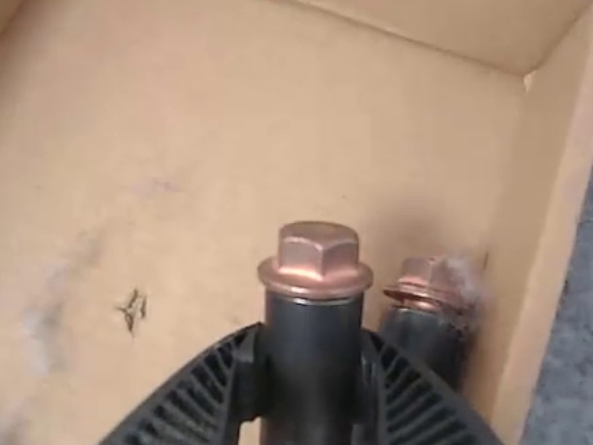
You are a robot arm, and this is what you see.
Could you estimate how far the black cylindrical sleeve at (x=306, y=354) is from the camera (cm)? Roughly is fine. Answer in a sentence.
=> The distance from the camera to the black cylindrical sleeve at (x=306, y=354) is 11 centimetres.
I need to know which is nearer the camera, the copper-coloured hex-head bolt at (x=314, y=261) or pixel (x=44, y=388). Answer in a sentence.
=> In this photo, of the copper-coloured hex-head bolt at (x=314, y=261) and pixel (x=44, y=388), the one closer to the camera is the copper-coloured hex-head bolt at (x=314, y=261).
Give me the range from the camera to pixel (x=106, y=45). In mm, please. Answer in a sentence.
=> Looking through the camera, pixel (x=106, y=45) is about 186 millimetres away.
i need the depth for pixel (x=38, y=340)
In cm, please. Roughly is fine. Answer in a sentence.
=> Seen from the camera, pixel (x=38, y=340) lies at a depth of 16 centimetres.
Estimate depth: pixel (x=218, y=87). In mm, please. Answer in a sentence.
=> Pixel (x=218, y=87) lies at roughly 179 millimetres from the camera.
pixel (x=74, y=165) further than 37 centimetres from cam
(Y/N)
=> N
